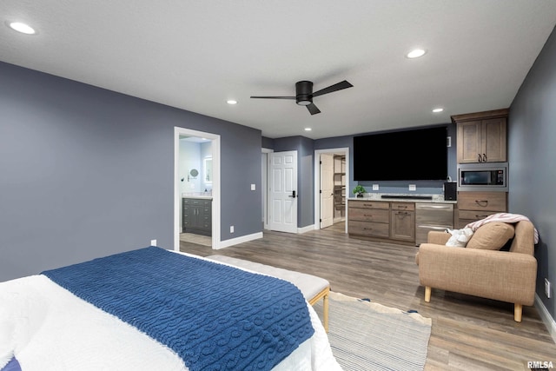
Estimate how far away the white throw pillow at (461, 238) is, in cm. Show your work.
Opposite edges: (447, 232), (473, 232)
Actual size ≈ 27.7 cm
Apparent size = 473 - 447 = 26 px
Focal length ≈ 260 px
Distance = focal length × actual size / apparent size = 260 × 27.7 / 26 = 277.0 cm
